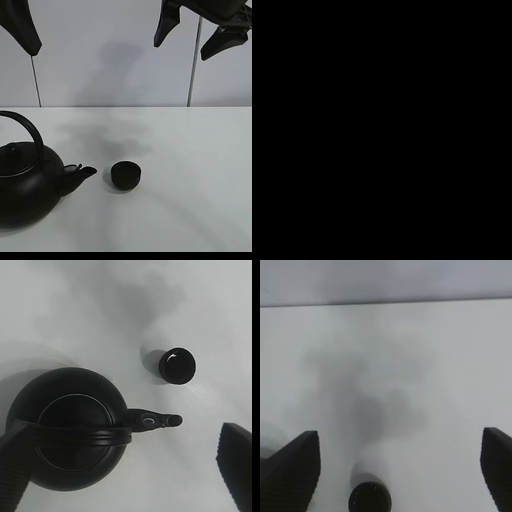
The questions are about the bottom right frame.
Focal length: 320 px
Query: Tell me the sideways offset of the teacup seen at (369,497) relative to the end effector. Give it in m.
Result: That's 0.030 m left.
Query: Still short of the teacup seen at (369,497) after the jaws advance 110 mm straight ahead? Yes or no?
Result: Yes
